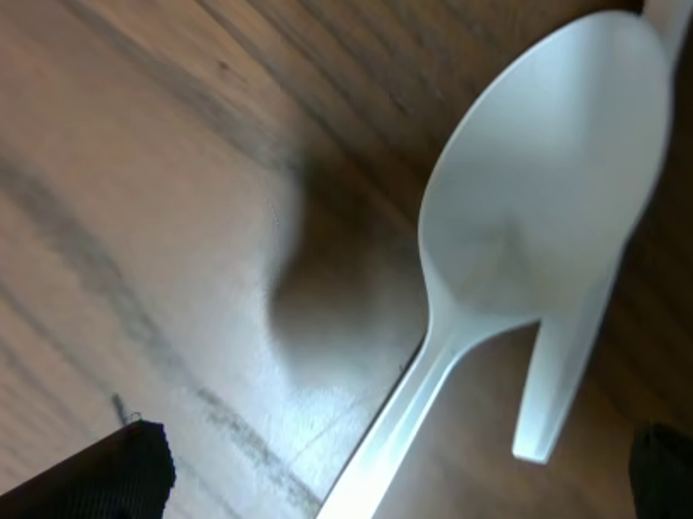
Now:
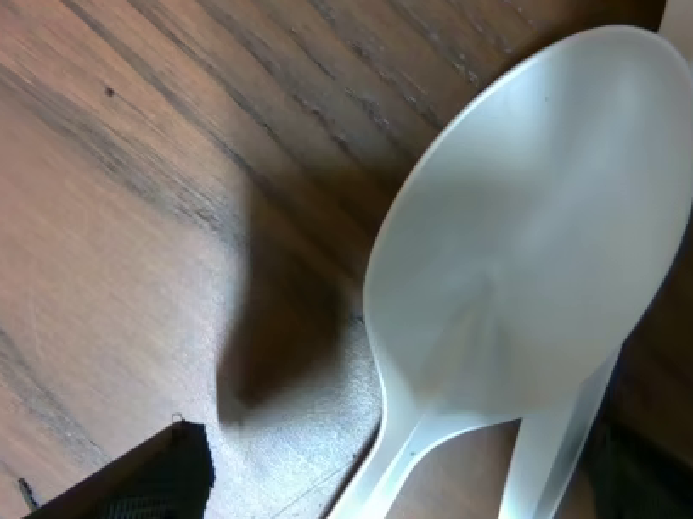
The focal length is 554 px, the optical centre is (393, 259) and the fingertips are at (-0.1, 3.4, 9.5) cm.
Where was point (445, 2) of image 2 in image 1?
[485, 3]
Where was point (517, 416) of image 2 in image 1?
[537, 317]
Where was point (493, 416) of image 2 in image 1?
[519, 317]
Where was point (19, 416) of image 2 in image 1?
[119, 338]
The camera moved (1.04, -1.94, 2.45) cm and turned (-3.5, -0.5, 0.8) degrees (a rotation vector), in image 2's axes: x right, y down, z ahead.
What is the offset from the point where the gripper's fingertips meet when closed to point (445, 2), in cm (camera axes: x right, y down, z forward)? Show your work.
In image 1: (485, 3)
Lens distortion: small
Without the rotation = (485, 3) rotated by (3.5, 0.5, -0.8) degrees = (489, -41)
Disparity in x = 489 − 445 = 44 px
Pixels from centre = 489 − 393 = 96 px
Depth = (focal length × move right − pixels from centre × move ahead) / disparity = (554 × 1.04 − 96 × 2.45) / 44 = (576.16 − 235.2) / 44 = 340.96 / 44 = 7.7 cm
Right of the camera = (x − centre x) × depth / focal length = (445 − 393) × 7.7 / 554 = 0.7 cm
Down from the camera = (y − centre y) × depth / focal length = (2 − 259) × 7.7 / 554 = -3.6 cm
From the fingertips = (right, down, depth) − fingertips = (0.7, -3.6, 7.7) − (-0.1, 3.4, 9.5) = (0.8, -7.0, -1.8) cm
Between the fingers? no
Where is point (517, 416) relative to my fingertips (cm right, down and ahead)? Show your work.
In image 1: (537, 317)
Lens distortion: small
Without the rotation = (537, 317) rotated by (3.5, 0.5, -0.8) degrees = (542, 281)
Disparity in y = 281 − 416 = -135 px
Pixels from centre = 281 − 259 = 22 px
Depth = (focal length × move down − pixels from centre × move ahead) / disparity = (554 × (-1.94) − 22 × 2.45) / (-135) = (-1074.76 − 53.9) / (-135) = -1128.66 / (-135) = 8.4 cm
Right of the camera = (x − centre x) × depth / focal length = (517 − 393) × 8.4 / 554 = 1.9 cm
Down from the camera = (y − centre y) × depth / focal length = (416 − 259) × 8.4 / 554 = 2.4 cm
From the fingertips = (right, down, depth) − fingertips = (1.9, 2.4, 8.4) − (-0.1, 3.4, 9.5) = (2.0, -1.0, -1.1) cm
Between the fingers? maybe
